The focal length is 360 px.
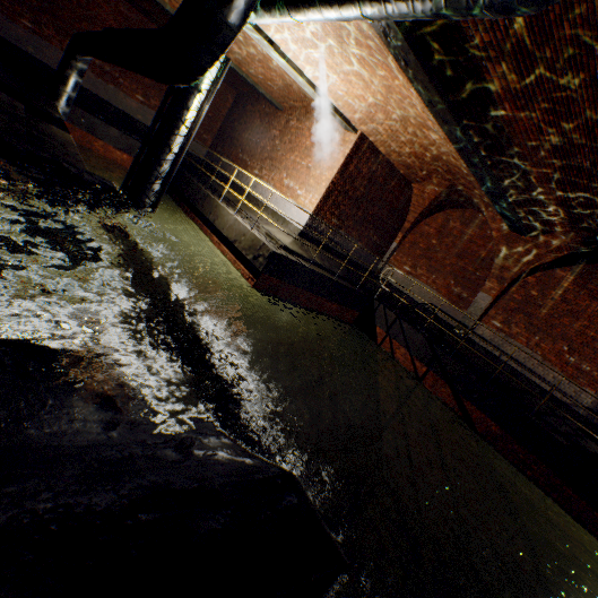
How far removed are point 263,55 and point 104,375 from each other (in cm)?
1296

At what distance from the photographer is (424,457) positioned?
414 inches

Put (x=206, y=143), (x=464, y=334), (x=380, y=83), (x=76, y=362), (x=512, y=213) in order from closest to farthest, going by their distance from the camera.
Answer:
(x=76, y=362) < (x=380, y=83) < (x=512, y=213) < (x=464, y=334) < (x=206, y=143)

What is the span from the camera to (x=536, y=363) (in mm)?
11113

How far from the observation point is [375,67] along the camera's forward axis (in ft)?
26.4

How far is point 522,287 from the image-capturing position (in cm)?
1193

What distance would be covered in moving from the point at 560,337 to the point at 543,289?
1.61 meters

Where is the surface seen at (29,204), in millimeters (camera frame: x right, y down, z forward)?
(-2535, -894, 3494)

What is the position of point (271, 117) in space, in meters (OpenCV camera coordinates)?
(-1.16, -7.95, 15.96)

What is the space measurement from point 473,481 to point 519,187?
7676mm

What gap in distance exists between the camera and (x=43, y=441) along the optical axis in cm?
138

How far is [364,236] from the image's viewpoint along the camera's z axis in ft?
47.8

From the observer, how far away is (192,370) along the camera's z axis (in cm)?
1061

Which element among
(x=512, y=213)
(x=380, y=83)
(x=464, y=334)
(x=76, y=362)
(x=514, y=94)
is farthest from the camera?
(x=464, y=334)

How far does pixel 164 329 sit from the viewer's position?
40.3ft

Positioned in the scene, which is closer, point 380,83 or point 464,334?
point 380,83

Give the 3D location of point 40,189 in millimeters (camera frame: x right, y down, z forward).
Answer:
(-2612, -1106, 3740)

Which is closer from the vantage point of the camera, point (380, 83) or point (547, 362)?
point (380, 83)

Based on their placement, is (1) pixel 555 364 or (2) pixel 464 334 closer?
(1) pixel 555 364

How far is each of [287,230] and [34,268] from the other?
9.98 meters

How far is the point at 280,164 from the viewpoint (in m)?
14.6

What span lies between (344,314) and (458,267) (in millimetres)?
4877

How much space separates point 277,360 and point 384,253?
23.2ft
